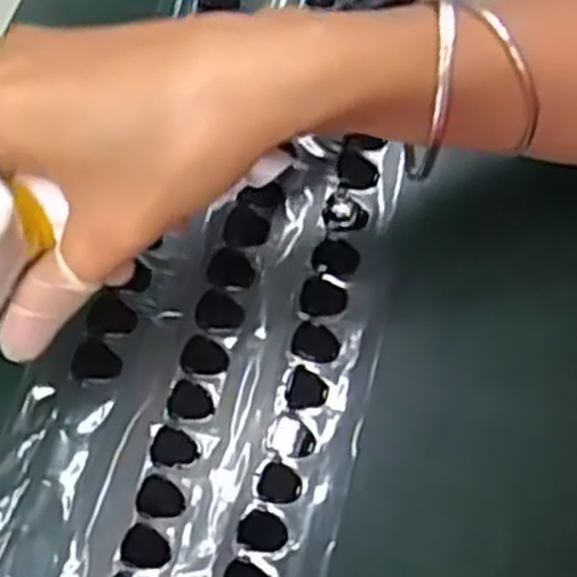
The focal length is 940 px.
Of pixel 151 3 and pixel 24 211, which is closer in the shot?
pixel 24 211

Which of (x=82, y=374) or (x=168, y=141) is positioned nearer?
(x=168, y=141)

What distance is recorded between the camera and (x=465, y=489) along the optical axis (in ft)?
1.129

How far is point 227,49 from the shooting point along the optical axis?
242mm

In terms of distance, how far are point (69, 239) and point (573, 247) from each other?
0.700 feet

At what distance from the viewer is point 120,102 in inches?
9.32

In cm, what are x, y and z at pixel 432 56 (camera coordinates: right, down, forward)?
(4.0, -6.4, 26.6)

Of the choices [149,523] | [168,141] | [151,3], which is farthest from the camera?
[151,3]

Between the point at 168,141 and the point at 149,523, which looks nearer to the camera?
the point at 168,141

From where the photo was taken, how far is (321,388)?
34.7cm

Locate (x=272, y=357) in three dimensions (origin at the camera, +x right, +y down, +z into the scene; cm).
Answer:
(-0.6, 2.6, 34.9)

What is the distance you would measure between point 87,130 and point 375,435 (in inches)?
6.52

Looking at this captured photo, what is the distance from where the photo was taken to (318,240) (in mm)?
367

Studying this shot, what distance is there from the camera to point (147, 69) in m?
0.241

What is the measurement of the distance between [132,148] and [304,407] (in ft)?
0.458

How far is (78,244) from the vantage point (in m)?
0.254

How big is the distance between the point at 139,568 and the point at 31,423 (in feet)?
0.213

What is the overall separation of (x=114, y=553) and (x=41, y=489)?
0.114 ft

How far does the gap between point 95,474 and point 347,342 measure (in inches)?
4.11

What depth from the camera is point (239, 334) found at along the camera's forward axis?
0.352 metres

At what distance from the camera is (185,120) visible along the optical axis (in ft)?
0.783

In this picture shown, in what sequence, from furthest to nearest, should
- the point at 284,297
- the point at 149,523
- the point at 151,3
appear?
1. the point at 151,3
2. the point at 284,297
3. the point at 149,523

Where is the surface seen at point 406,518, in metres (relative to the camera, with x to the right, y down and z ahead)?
(0.043, 0.084, 0.339)
